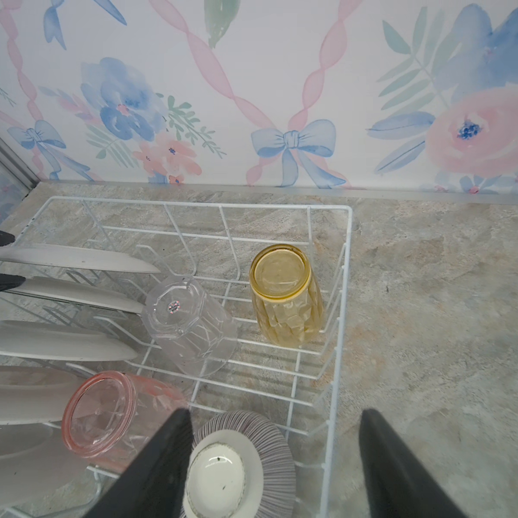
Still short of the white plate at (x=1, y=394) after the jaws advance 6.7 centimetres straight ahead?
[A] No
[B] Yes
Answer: [B] Yes
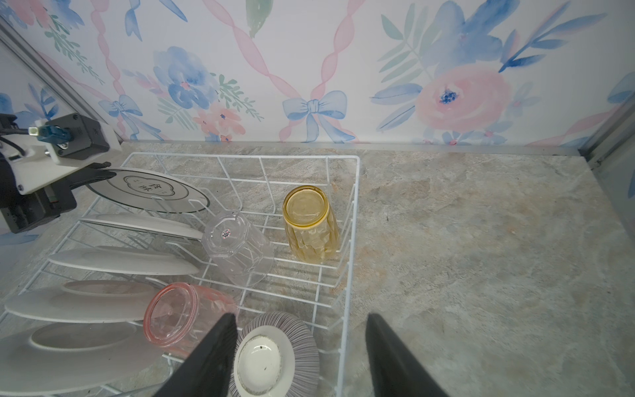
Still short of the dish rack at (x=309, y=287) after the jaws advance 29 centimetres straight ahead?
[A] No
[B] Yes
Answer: [A] No
